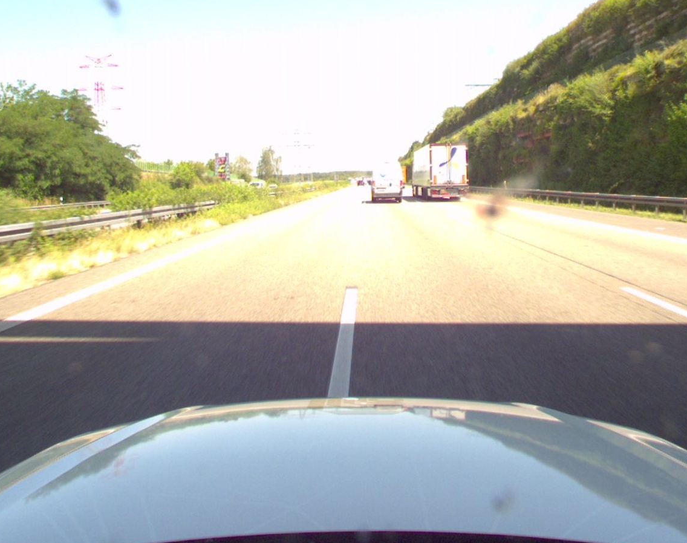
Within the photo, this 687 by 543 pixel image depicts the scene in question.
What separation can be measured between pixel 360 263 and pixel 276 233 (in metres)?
6.84

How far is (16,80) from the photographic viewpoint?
167 ft

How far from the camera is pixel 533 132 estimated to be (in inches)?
1964

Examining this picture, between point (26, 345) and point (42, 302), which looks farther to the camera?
point (42, 302)

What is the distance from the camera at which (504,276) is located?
9123 millimetres

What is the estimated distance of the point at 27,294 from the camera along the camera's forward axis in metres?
8.29

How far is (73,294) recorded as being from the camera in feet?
27.0

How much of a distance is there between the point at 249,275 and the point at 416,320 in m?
3.93

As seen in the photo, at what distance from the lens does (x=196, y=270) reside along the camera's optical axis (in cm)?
1019

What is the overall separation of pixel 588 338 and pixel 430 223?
48.1 ft

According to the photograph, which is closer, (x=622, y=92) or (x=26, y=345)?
(x=26, y=345)

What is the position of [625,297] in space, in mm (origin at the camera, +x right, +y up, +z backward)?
(3484, -290, -7371)

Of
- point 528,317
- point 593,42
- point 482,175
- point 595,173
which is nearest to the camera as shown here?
point 528,317

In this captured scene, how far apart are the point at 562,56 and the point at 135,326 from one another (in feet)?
206

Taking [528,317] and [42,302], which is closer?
[528,317]

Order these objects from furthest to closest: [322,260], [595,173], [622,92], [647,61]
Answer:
[595,173] → [622,92] → [647,61] → [322,260]

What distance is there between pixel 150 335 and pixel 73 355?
2.66 feet

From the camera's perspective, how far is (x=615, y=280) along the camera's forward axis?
863 cm

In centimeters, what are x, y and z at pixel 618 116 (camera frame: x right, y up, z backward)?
(1563, 872, -3229)

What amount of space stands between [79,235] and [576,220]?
1557 centimetres

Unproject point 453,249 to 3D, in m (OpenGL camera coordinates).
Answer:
(2.34, 0.50, -12.50)

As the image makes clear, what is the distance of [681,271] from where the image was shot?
9.25m

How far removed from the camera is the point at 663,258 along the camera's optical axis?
10.7m
